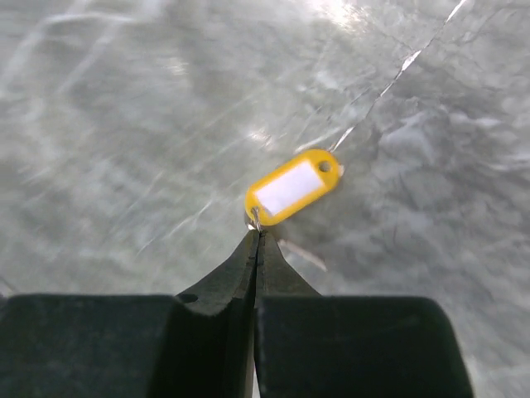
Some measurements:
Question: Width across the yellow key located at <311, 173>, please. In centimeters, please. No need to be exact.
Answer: 2 centimeters

